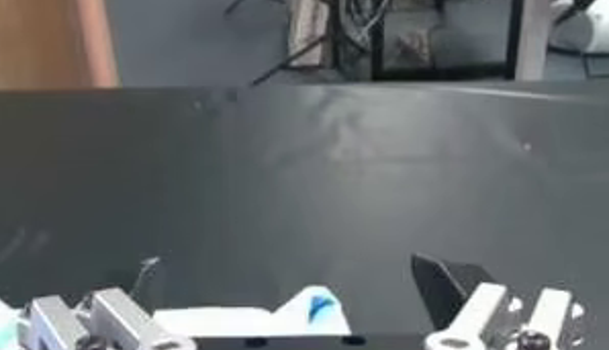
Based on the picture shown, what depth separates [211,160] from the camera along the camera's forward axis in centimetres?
53.2

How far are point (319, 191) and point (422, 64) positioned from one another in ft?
7.731

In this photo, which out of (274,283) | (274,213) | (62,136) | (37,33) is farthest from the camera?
(37,33)

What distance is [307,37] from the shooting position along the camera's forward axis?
8.709 ft

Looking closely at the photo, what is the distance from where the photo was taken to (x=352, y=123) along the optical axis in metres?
0.577

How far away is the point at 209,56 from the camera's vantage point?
9.831 ft

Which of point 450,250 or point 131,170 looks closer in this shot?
point 450,250

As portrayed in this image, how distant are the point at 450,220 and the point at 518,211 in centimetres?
4.8

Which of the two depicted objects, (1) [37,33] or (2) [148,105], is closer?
(2) [148,105]

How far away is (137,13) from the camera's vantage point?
11.774 ft

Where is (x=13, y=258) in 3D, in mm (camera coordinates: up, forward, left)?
(-55, 432, 190)

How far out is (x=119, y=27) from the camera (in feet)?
11.061

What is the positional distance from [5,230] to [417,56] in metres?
2.494

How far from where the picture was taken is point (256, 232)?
45.1 cm

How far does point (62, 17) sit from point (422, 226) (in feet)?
6.039

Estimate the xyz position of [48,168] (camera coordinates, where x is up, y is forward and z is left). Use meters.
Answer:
(0.005, 0.525, 0.205)

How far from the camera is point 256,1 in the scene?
3684 mm

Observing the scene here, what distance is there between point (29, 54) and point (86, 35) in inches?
18.63

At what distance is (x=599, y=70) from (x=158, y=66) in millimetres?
1823

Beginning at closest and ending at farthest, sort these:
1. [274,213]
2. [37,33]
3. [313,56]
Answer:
[274,213] → [37,33] → [313,56]

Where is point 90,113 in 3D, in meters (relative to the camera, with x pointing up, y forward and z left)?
(0.056, 0.604, 0.197)

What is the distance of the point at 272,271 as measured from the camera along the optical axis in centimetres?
41.9

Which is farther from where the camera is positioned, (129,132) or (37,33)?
(37,33)
